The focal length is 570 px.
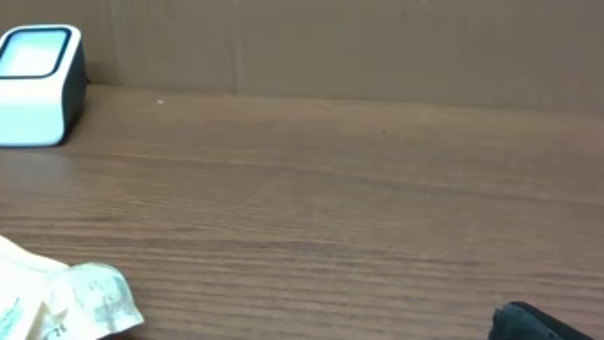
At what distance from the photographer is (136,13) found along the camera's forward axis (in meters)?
0.62

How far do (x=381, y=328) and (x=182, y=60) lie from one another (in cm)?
41.0

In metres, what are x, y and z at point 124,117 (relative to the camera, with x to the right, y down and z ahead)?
(-0.192, -0.057, 0.595)

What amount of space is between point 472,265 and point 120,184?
28.1cm

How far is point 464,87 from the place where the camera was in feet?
2.01

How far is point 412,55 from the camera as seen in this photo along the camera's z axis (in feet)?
1.98

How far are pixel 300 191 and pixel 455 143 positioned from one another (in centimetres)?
16.6

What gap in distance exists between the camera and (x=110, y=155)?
521 millimetres

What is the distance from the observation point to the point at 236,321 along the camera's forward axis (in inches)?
13.75

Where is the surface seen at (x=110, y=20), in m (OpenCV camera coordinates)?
(-0.225, -0.175, 0.635)

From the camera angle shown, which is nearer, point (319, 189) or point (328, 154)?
point (319, 189)

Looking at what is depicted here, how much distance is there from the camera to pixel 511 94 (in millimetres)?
610

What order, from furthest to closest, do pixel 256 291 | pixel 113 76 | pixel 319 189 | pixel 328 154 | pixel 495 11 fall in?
pixel 113 76 > pixel 495 11 > pixel 328 154 > pixel 319 189 > pixel 256 291

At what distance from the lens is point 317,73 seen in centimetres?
62.9

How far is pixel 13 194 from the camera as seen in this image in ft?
1.51

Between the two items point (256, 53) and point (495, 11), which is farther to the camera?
point (256, 53)

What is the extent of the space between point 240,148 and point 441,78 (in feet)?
0.75
